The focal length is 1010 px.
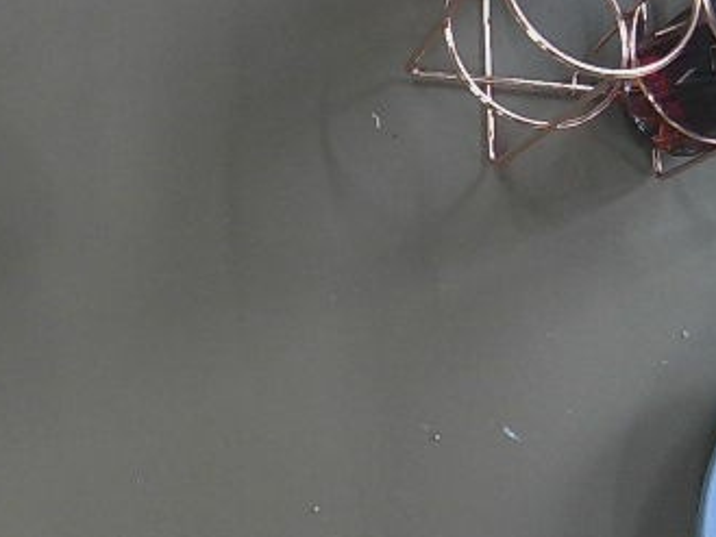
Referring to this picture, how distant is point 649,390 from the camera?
0.482m

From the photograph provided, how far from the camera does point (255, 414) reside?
43.1cm

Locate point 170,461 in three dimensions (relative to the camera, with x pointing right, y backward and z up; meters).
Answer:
(-0.077, -0.418, -0.079)

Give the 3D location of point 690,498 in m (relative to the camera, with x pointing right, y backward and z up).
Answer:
(0.155, -0.476, -0.107)

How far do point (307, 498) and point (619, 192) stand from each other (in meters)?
0.214

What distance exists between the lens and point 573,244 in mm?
487

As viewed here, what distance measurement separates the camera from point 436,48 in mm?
489

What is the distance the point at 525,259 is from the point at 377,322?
0.263 feet

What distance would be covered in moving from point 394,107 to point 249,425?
163 mm

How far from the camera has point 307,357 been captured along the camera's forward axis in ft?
1.448

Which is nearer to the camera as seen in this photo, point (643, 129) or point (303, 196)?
point (303, 196)

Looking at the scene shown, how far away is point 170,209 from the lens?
43.9 cm

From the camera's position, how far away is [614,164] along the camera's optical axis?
50.2 cm

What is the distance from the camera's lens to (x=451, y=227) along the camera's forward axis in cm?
47.2

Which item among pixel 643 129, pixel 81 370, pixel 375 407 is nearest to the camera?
pixel 81 370

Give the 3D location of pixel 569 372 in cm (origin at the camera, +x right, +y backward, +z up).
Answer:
(9.8, -47.3, -4.8)

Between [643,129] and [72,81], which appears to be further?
[643,129]

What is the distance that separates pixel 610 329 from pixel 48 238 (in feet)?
0.851

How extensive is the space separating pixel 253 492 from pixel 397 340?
0.299 ft

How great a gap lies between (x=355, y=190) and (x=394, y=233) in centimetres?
2.7

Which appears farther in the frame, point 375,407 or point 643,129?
point 643,129

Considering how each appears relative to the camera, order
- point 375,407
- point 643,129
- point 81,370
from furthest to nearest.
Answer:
point 643,129 → point 375,407 → point 81,370

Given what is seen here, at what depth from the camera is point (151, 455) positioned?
416 mm
